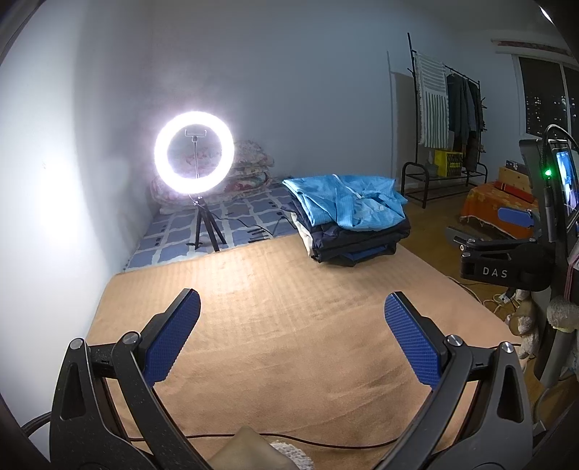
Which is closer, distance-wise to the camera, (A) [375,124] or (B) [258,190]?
(B) [258,190]

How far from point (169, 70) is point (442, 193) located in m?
2.825

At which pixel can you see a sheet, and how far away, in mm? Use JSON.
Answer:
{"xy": [232, 224], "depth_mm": 951}

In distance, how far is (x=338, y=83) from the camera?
164.8cm

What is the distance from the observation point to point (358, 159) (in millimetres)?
1999

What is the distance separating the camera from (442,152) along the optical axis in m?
1.804

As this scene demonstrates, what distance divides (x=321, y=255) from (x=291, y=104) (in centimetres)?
149.7

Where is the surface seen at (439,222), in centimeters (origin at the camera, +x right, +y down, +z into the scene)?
(117.3, -4.0, 150.8)

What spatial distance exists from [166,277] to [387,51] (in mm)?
2615

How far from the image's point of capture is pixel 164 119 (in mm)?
1320

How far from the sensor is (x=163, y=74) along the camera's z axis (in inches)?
46.08

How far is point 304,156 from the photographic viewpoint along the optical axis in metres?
1.822

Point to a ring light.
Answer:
[195, 152]

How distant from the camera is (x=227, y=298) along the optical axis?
1.682 ft

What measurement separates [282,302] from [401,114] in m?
2.328

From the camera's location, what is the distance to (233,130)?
1544 mm

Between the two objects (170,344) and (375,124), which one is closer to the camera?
(170,344)

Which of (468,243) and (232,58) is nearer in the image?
(468,243)

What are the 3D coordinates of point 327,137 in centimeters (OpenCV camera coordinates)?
(31.1, -77.5, 182.2)
